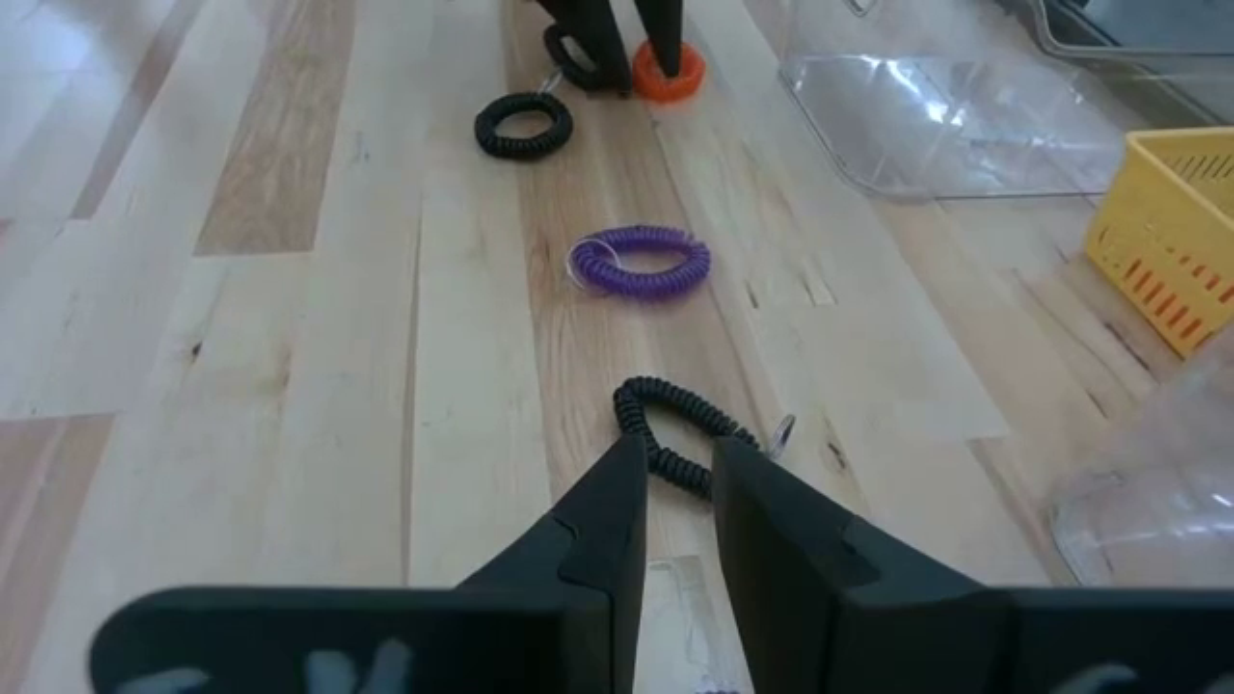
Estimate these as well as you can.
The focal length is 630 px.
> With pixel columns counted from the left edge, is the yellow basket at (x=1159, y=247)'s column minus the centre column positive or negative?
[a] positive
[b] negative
[a] positive
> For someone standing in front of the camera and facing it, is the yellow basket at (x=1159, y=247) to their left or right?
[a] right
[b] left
[b] left
